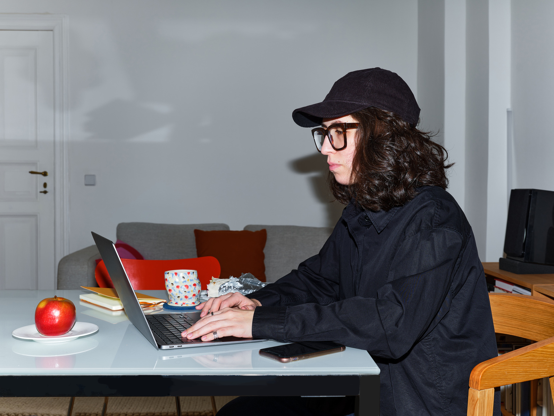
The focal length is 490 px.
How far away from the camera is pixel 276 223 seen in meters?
3.78

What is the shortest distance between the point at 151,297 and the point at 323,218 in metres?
2.57

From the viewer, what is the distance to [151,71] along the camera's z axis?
3689 millimetres

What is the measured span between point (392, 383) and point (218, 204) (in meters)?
2.86

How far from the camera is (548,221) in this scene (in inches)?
85.7

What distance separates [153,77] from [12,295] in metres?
2.64

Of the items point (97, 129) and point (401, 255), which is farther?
point (97, 129)

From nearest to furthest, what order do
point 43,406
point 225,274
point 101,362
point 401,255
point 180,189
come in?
point 101,362 → point 401,255 → point 43,406 → point 225,274 → point 180,189

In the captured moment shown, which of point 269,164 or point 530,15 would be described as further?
point 269,164

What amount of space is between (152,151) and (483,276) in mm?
3038

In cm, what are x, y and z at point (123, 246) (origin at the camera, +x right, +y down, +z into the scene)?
(-99, 25, 314)

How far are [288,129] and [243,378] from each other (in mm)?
3117

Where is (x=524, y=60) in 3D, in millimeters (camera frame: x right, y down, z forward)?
(1355, -808, 2680)

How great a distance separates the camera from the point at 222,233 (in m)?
3.29

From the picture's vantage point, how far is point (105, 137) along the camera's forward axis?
3693 mm

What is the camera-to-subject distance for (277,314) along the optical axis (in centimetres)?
94

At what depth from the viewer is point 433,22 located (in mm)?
3438

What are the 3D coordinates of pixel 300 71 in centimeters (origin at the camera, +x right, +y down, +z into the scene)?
(18, -105, 375)

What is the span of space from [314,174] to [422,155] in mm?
2639

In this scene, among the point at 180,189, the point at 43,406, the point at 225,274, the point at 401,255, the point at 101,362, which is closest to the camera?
the point at 101,362

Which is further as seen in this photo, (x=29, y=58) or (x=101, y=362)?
(x=29, y=58)

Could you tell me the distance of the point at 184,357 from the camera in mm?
849

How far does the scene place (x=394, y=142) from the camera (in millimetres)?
1112
